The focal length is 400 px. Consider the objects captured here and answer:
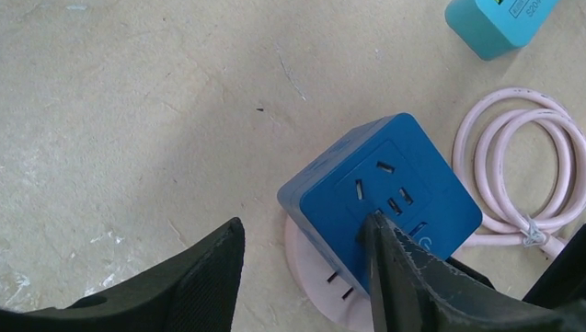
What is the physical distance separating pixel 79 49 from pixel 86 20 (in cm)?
1.5

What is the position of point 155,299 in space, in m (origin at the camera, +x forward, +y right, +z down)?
(0.078, -0.026, 0.025)

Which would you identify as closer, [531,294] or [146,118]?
[531,294]

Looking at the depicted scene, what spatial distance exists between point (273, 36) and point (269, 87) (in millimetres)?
31

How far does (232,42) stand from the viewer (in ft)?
0.747

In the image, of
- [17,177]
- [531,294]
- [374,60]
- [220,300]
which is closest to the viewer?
[220,300]

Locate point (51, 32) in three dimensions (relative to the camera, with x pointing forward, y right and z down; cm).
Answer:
(21.1, -12.3, -6.8)

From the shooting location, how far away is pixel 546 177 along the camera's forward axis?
0.883 ft

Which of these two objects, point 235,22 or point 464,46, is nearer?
point 235,22

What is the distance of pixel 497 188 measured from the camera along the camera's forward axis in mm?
246

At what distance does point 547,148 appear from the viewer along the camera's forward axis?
0.884ft

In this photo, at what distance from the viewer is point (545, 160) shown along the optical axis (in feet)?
0.882

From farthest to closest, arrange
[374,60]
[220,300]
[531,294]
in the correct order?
[374,60] → [531,294] → [220,300]

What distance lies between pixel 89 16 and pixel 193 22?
52 mm

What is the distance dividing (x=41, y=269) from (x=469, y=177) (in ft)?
0.827

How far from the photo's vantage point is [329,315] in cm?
21.1

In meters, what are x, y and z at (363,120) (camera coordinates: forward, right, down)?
(0.243, 0.044, -0.028)

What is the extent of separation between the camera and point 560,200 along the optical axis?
0.263m

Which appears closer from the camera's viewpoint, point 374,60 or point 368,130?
point 368,130

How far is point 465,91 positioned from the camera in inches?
10.08

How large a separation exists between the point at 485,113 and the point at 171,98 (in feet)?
0.662

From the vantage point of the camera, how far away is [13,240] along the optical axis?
20.8 centimetres

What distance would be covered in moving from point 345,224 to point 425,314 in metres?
0.084
